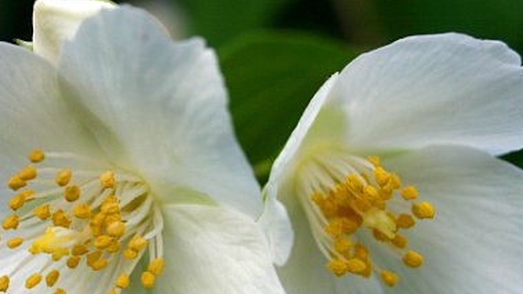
Operator: So how far away from us is the flower center at (77, 236) in this picture? Measure in centimetres.
Robot: 12.9 centimetres
Operator: In this image, is the flower center at (77, 236) narrower than 3 centimetres?
Robot: yes
